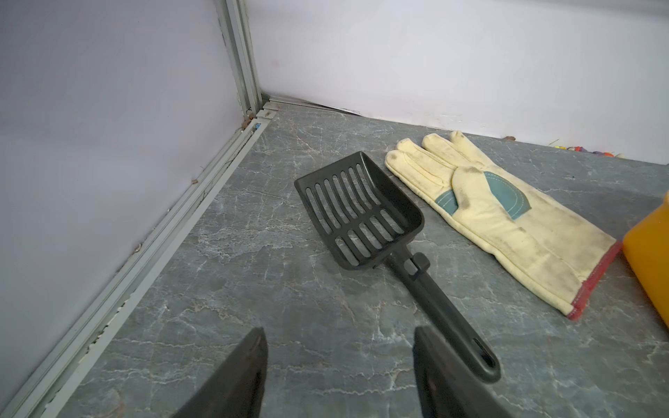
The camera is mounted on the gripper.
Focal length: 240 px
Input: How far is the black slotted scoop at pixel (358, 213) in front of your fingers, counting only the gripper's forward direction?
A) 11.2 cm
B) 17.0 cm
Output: B
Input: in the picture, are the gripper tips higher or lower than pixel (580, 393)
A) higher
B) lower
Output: A
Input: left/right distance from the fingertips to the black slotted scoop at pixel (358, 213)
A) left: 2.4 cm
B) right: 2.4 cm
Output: B
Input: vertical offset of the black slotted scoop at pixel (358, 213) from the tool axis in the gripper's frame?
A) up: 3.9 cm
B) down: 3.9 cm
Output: B
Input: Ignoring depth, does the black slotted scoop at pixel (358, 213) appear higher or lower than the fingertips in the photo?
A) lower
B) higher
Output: B
